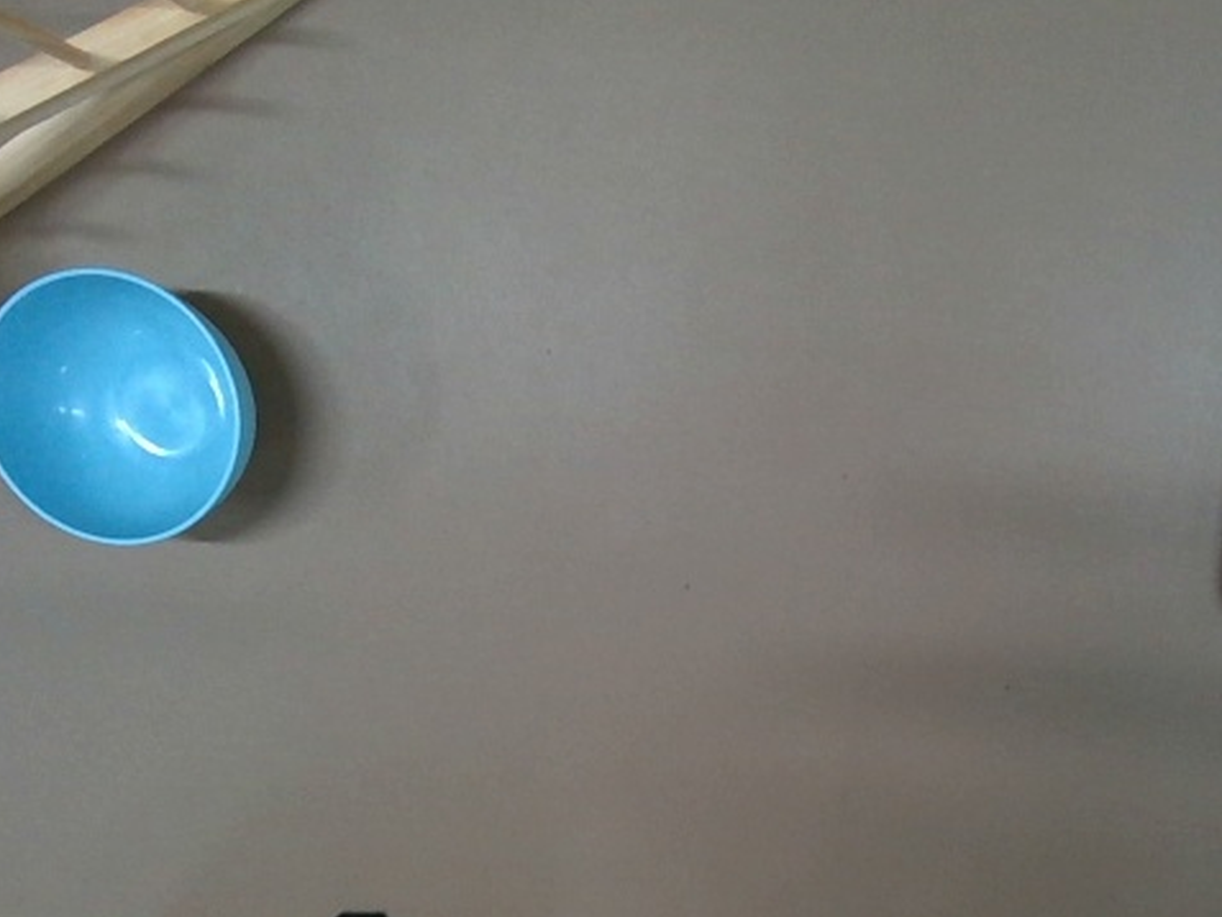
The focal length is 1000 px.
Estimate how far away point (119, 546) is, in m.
0.56
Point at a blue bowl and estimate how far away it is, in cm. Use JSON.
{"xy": [114, 400], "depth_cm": 52.5}
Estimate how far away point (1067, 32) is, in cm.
49.8
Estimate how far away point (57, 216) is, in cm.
52.4
